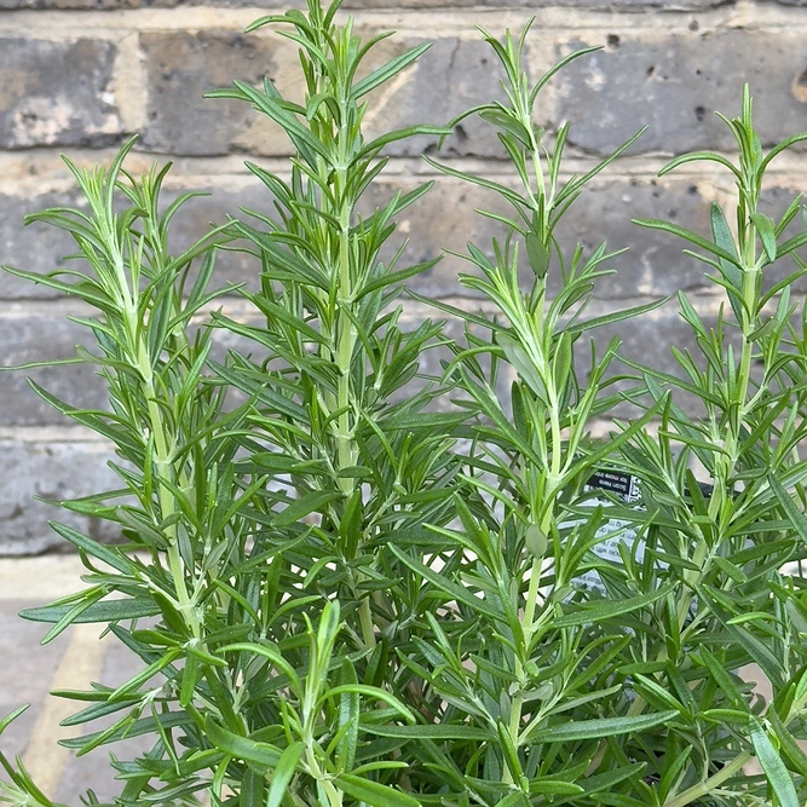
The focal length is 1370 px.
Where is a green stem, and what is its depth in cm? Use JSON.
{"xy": [163, 476], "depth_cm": 40.8}
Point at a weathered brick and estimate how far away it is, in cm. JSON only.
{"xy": [278, 59], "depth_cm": 84.1}
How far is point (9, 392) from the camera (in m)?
0.886
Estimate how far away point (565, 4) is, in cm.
84.2
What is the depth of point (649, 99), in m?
0.849
